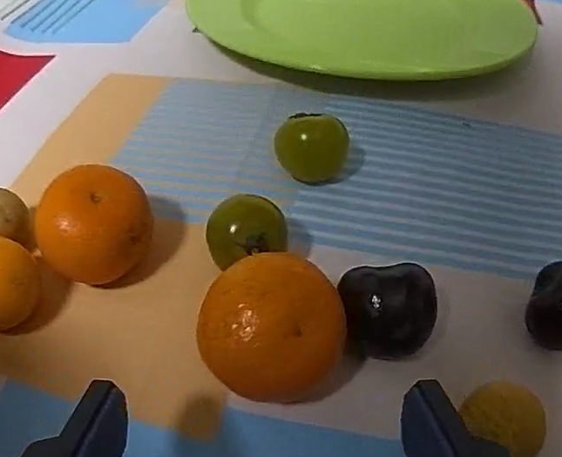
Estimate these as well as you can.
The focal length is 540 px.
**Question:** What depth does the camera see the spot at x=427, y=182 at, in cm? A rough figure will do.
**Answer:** 22 cm

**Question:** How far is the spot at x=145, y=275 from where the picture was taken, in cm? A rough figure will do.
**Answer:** 18 cm

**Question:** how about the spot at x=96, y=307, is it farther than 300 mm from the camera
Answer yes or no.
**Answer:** no

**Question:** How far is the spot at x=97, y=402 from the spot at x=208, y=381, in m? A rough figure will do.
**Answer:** 0.06 m

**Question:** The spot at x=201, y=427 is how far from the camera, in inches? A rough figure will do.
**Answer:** 6 in

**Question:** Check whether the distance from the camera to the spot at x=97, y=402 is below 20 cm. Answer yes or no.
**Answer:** yes

